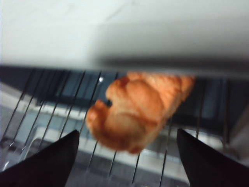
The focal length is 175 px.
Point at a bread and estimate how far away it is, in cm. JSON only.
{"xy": [136, 111], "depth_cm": 12.3}
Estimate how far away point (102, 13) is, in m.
0.067
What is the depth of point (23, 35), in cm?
9.5
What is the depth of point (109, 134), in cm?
12.7
